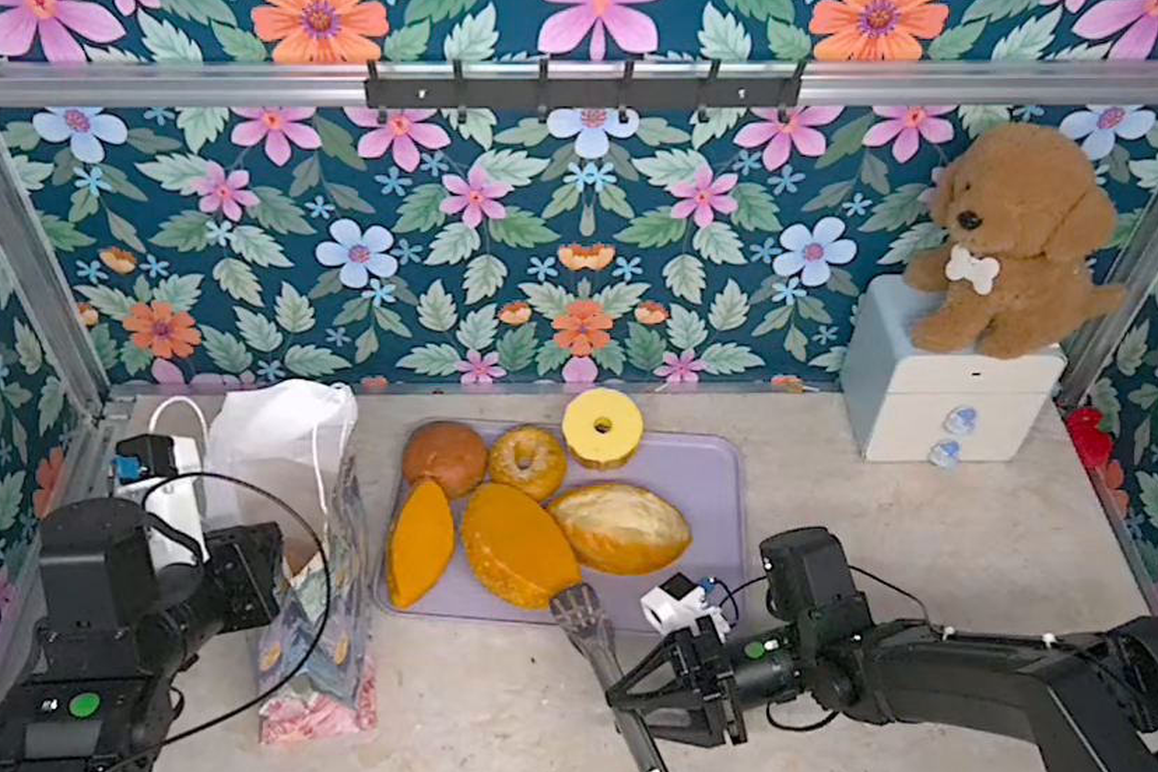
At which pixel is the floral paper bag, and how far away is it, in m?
(291, 453), 0.909 m
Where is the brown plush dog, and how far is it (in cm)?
(1027, 241), 92.7 cm
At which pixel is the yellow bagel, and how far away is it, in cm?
(529, 458), 113.2 cm
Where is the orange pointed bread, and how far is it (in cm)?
(421, 550), 104.9 cm
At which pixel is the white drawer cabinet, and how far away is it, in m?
(909, 403), 1.085 m
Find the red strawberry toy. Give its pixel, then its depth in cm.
(1094, 446), 119.3 cm
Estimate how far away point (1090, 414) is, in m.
1.214
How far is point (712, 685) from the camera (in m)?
0.805
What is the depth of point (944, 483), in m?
1.137
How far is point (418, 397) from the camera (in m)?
1.238
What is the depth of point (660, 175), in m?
1.054
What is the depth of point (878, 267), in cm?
114.0
